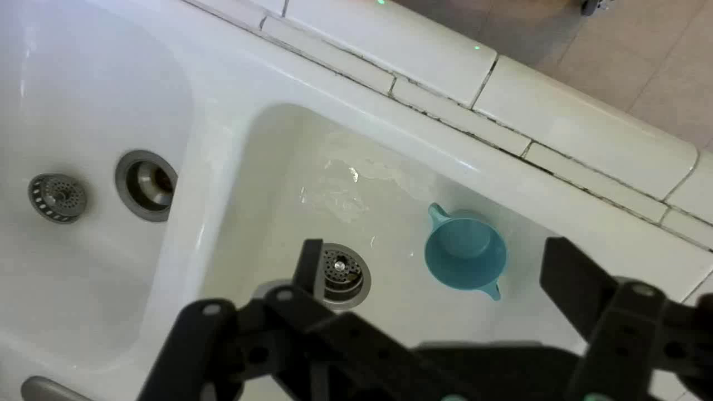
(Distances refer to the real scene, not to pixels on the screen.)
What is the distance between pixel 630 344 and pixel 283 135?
434mm

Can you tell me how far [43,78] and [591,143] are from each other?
0.71 m

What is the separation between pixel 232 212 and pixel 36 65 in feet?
1.33

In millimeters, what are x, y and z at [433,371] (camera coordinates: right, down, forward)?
(14, 32, 77)

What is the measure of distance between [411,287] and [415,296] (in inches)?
0.56

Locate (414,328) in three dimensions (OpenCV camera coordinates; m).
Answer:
(0.085, 0.189, 0.616)

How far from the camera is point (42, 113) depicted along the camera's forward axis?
0.61 meters

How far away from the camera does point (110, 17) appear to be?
0.55m

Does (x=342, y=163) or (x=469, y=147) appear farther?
(x=342, y=163)

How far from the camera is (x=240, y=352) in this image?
0.11 m

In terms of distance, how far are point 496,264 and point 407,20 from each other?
31.5 centimetres

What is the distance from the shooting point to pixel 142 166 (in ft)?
2.05

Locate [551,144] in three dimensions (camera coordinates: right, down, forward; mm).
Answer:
(151, -46, 319)

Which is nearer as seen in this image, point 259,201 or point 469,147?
point 469,147

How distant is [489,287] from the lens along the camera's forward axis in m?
0.50

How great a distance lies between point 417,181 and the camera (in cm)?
53.2

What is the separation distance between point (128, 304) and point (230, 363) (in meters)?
0.61

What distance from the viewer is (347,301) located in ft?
2.06

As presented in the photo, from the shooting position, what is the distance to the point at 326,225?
0.59 m

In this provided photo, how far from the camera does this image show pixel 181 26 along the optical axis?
35.3 centimetres

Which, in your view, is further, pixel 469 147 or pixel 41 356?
pixel 41 356
